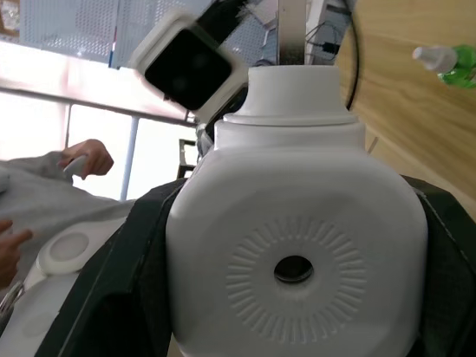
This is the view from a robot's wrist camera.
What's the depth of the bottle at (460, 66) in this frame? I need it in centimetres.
around 35.8 cm
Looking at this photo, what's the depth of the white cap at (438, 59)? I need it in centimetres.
around 35.5 cm
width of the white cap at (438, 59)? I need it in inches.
around 1.0 in
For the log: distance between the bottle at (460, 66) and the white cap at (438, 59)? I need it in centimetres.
around 2.7 cm
